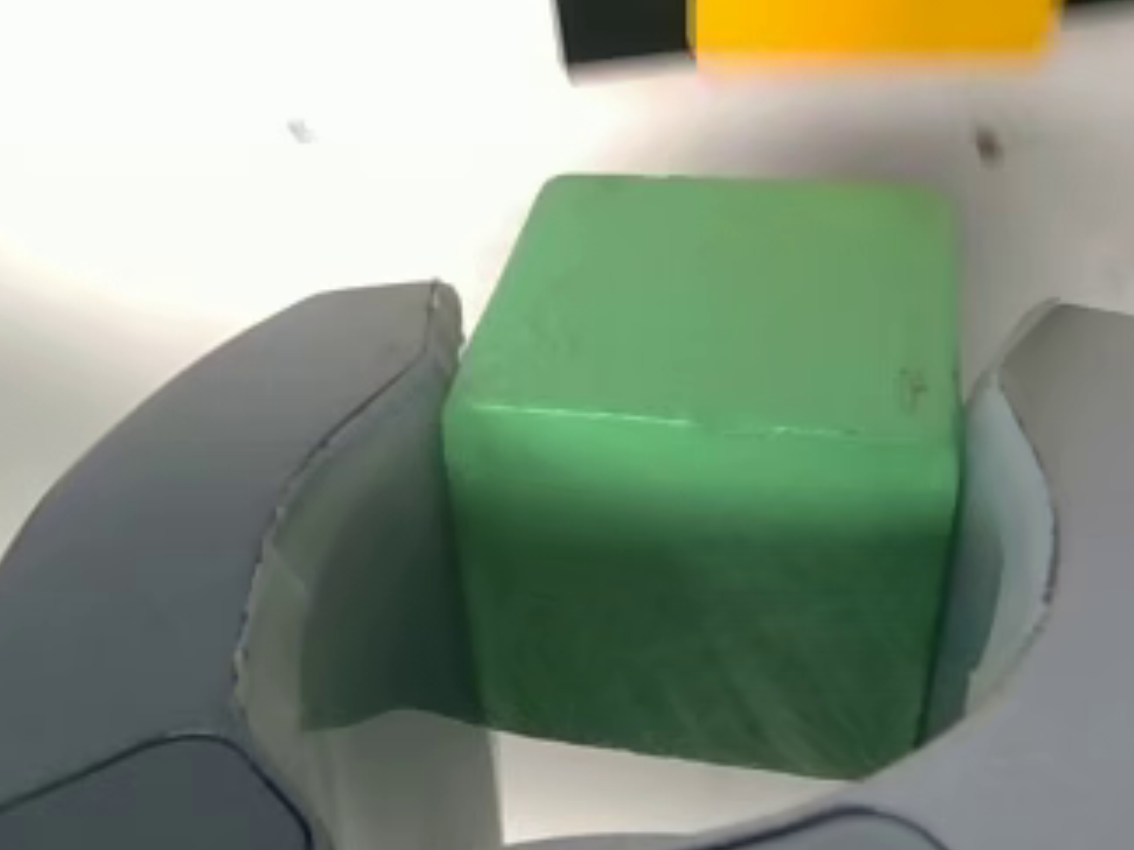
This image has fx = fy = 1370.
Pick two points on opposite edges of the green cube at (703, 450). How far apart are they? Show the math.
True span ≈ 5.3 cm
Opposite edges: (691, 756), (714, 179)
Apparent span = sqrt((714 - 691)^2 + (756 - 179)^2) = 577 px
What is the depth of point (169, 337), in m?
0.295
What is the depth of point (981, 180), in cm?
24.4
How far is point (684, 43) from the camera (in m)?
0.241
